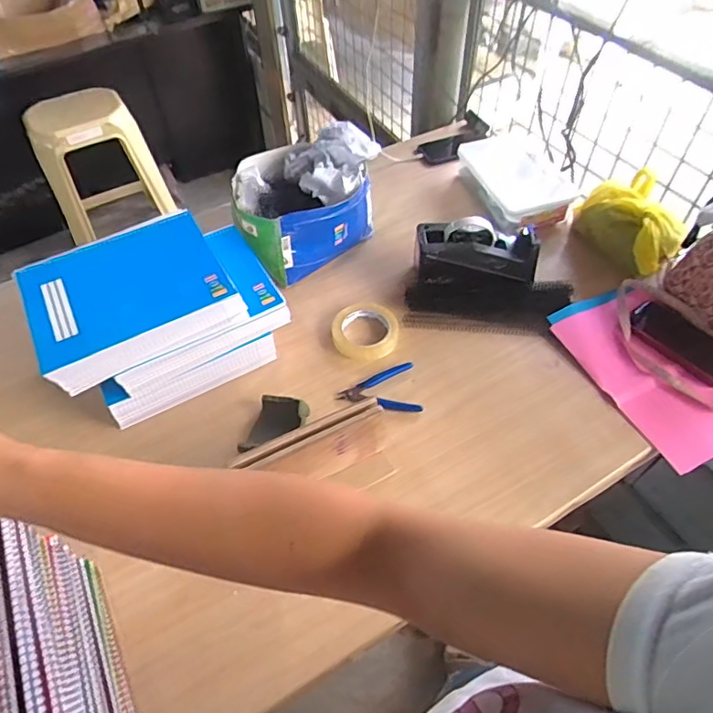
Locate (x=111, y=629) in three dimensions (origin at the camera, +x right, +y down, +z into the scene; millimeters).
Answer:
(-281, 313, 594)

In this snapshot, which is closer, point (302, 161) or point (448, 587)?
point (448, 587)

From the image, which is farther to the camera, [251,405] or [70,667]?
[251,405]

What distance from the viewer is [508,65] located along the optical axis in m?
1.12

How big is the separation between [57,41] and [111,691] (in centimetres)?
235.2

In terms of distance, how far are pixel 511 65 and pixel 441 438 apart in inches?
33.38

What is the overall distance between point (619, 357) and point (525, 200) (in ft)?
1.18

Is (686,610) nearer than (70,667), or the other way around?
(686,610)

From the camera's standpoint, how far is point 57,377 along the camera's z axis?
2.070ft

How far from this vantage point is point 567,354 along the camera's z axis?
831mm

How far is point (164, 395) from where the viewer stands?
2.517 ft

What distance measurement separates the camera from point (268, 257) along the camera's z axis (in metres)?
0.88

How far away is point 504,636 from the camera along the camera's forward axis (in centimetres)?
24.2

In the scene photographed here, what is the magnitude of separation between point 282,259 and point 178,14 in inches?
76.64

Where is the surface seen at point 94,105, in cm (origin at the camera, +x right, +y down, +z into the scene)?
(-102.0, -97.8, 201.9)

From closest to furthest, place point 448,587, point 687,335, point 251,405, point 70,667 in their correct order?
point 448,587
point 70,667
point 251,405
point 687,335

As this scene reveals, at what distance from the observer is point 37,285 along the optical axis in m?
0.70

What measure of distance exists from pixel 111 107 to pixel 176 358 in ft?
5.80

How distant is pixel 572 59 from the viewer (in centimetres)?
95.5

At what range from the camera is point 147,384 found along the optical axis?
0.74 m

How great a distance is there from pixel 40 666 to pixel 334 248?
2.324 ft

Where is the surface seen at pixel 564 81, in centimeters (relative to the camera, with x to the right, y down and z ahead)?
(40.1, -53.0, 100.0)

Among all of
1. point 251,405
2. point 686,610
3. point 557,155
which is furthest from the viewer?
point 557,155
